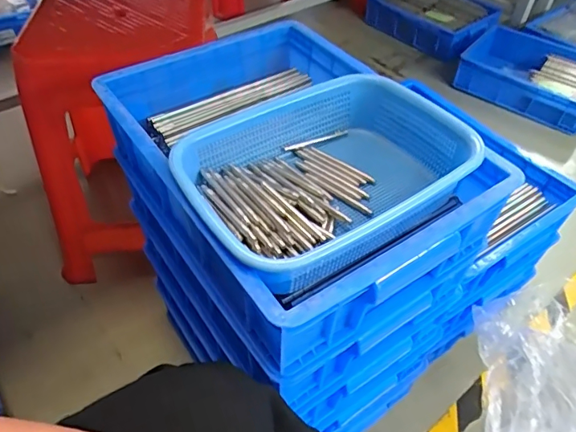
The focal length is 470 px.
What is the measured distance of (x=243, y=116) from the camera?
1.689 feet

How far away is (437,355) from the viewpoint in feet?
2.773

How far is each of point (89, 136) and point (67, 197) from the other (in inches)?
8.64

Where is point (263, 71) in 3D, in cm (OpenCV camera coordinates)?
(-3.6, -21.0, 68.3)

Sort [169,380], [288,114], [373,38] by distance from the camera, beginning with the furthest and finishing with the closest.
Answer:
[373,38] > [288,114] > [169,380]

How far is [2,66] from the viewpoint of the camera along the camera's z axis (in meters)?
1.403

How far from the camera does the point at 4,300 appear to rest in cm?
92.5

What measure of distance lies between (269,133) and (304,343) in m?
0.243

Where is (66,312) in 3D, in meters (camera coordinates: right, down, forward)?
(-0.425, 0.185, 0.904)

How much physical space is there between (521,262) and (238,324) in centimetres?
52.3

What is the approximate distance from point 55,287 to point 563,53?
1.577 metres

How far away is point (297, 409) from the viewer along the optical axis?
0.515 meters

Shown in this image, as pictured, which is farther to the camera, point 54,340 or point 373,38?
point 373,38

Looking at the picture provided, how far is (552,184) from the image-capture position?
783 mm

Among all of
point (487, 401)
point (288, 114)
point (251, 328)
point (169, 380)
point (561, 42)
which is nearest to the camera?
point (169, 380)

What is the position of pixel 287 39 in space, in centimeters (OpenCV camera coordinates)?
(-0.1, -25.1, 66.8)

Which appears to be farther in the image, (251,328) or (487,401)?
(487,401)

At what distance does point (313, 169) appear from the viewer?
54.5 cm

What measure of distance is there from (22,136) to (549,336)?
134.2cm

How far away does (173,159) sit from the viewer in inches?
17.65

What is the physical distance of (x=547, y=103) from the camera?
1.314 metres

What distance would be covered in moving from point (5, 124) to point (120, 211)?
16.56 inches
